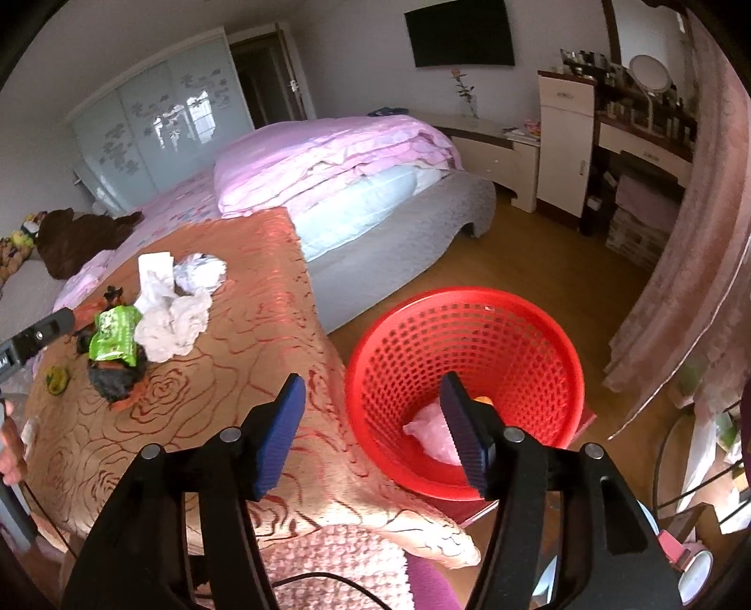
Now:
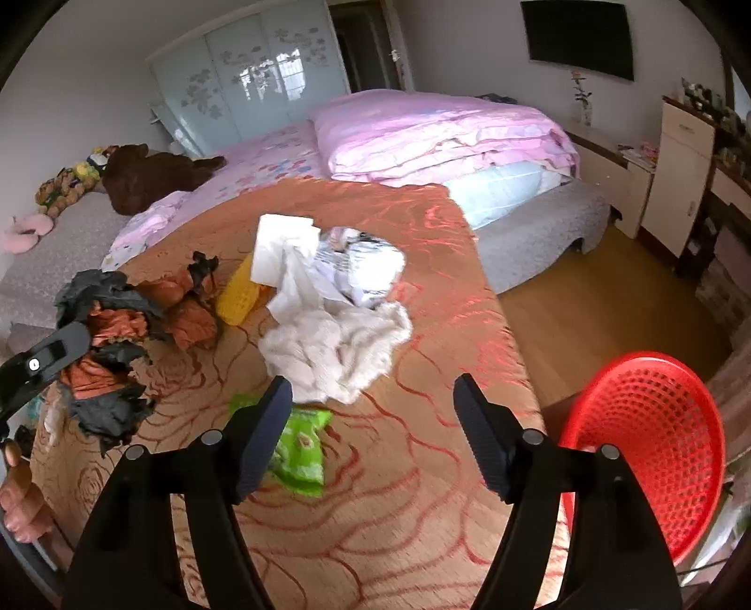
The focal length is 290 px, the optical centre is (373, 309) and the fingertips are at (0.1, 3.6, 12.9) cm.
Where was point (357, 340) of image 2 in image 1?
[177, 317]
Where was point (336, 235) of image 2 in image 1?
[189, 259]
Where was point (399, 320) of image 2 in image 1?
[201, 298]
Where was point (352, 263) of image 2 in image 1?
[190, 273]
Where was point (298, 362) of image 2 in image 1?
[150, 339]
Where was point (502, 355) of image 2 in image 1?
[275, 307]
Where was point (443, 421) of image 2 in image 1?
[233, 351]
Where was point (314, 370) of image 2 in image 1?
[159, 340]
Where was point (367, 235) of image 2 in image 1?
[205, 255]
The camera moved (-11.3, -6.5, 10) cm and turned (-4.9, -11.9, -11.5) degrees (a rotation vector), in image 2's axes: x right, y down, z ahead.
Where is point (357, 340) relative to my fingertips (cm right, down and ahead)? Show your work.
Match in image 1: (177, 317)
Lens distortion: too large to triangulate
Depth ≈ 15.4 cm
Right of the camera = (x − centre x) × depth / focal length = (357 − 373) × 15.4 / 290 = -0.8 cm
Down from the camera = (y − centre y) × depth / focal length = (340 − 309) × 15.4 / 290 = 1.6 cm
Offset = (right, down, depth) − fingertips = (-0.8, 1.6, 15.4) − (0.1, 3.6, 12.9) = (-0.9, -2.0, 2.5) cm
Between the fingers? no
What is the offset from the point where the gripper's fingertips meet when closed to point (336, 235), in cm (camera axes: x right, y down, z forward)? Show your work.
Match in image 1: (189, 259)
Lens distortion: too large to triangulate
Depth ≈ 24.0 cm
Right of the camera ≈ -3.1 cm
Down from the camera ≈ -6.3 cm
Offset = (right, down, depth) − fingertips = (-3.1, -6.3, 24.0) − (0.1, 3.6, 12.9) = (-3.2, -9.9, 11.1) cm
Between the fingers? no
